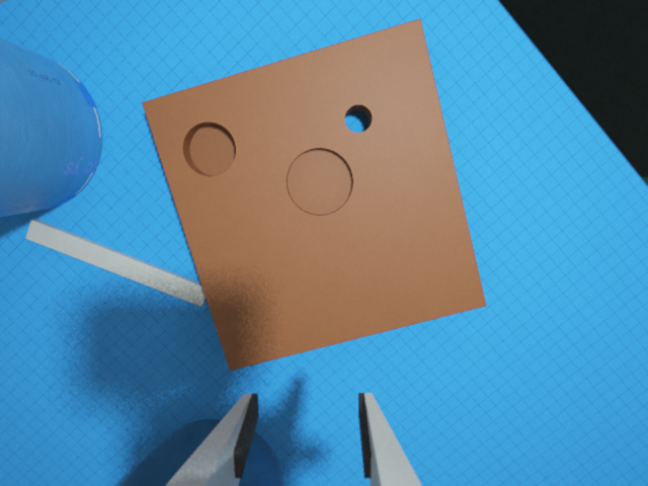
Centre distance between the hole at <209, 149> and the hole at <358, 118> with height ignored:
9 cm
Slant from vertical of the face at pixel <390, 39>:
90 deg
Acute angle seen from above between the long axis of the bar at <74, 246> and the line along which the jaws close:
23 deg
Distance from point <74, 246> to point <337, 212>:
19 cm
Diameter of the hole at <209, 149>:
3 cm
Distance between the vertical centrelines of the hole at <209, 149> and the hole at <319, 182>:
7 cm
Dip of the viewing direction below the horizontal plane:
80 deg
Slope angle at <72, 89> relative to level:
89 deg
